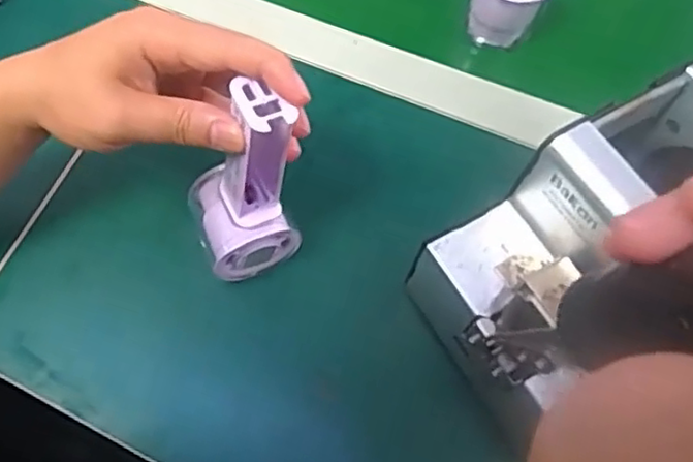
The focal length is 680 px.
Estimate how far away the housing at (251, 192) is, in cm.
39.1
